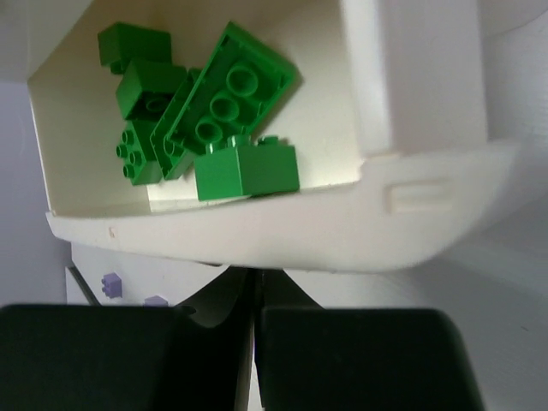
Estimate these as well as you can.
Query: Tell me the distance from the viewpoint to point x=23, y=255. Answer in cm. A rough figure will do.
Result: 77cm
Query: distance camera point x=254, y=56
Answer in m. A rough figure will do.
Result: 0.14m
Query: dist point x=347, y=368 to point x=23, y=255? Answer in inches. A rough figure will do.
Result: 37in
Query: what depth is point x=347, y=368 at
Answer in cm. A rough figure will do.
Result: 3cm
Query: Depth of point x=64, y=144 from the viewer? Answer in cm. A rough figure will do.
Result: 23cm
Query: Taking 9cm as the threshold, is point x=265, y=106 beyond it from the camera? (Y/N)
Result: Y
